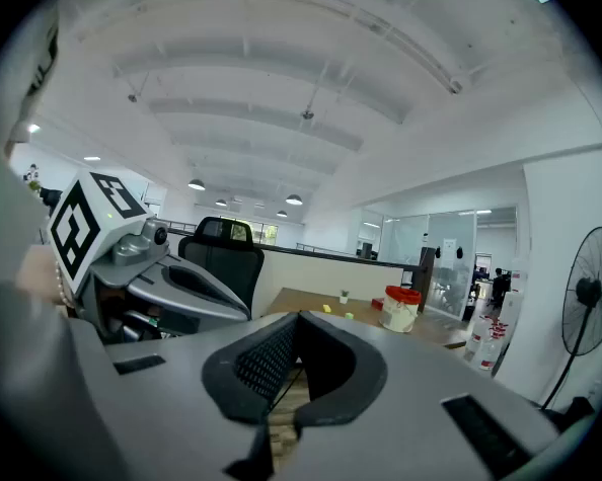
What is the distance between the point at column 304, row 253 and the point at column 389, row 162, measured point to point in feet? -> It's about 8.5 ft.
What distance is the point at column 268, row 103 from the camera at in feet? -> Roughly 8.1 ft.
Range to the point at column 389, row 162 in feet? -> Estimated at 8.0 ft.
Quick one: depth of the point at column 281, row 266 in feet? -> The camera is 3.6 ft from the point at column 281, row 266.
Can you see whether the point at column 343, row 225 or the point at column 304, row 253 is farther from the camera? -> Probably the point at column 343, row 225.
